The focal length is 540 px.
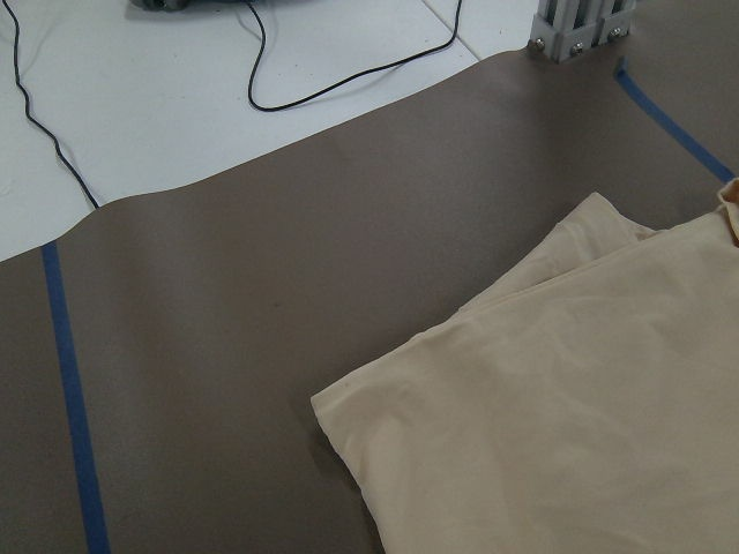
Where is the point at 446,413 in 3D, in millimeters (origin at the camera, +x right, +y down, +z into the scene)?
(38, 66, 267)

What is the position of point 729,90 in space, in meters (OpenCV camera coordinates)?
(0.242, -0.128, 0.360)

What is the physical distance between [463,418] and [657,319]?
11.6 cm

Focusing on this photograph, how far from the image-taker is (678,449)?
247 mm

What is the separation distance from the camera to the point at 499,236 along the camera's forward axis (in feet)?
1.04

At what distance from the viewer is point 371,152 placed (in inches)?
14.28

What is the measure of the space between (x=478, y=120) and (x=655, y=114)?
11.5 cm

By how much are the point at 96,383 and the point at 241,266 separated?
0.336 ft

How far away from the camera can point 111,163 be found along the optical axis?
0.54m

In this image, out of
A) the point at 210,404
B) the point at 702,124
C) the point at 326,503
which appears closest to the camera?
the point at 326,503

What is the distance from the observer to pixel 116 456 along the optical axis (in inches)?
10.71

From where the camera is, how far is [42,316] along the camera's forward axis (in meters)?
0.32

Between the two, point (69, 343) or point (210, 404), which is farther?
point (69, 343)

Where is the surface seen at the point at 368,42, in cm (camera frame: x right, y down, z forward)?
(-0.1, -26.3, 59.3)

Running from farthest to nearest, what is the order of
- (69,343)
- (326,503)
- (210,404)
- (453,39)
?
1. (453,39)
2. (69,343)
3. (210,404)
4. (326,503)

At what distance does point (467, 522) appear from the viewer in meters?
0.24

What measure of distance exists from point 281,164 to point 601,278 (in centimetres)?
21.5

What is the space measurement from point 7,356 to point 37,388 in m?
0.03

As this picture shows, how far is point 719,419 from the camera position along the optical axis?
25.2cm

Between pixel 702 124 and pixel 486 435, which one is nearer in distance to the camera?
pixel 486 435

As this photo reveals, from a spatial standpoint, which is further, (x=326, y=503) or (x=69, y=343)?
(x=69, y=343)

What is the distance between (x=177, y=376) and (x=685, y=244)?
0.29m

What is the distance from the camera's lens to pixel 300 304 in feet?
1.01
